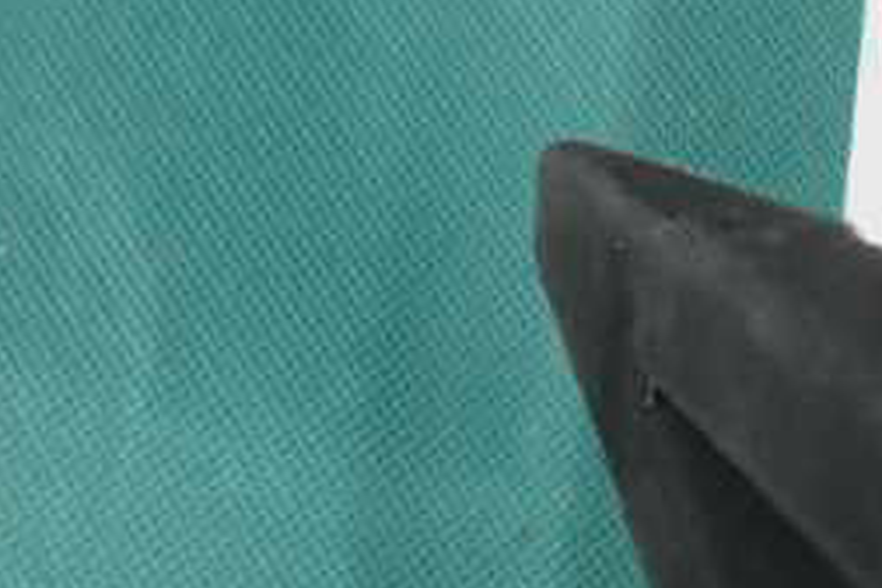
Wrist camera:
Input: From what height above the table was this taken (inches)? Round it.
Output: approximately 10 inches
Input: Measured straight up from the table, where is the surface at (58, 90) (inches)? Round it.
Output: approximately 0 inches
